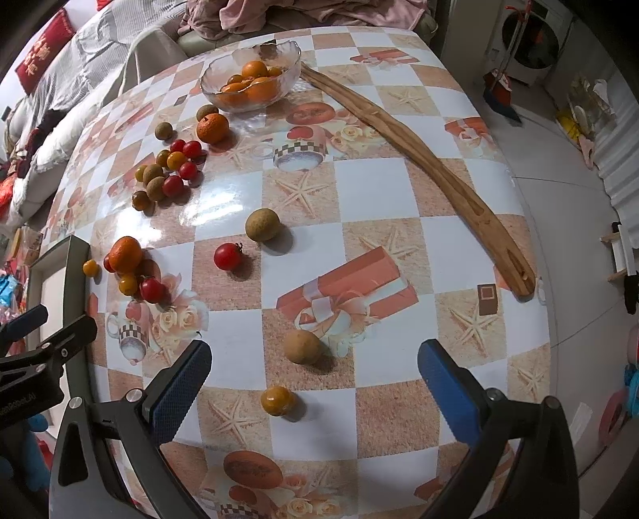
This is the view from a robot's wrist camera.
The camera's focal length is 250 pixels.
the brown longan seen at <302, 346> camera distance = 15.2 centimetres
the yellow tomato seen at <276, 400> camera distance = 14.8 centimetres
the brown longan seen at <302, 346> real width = 2.5 centimetres
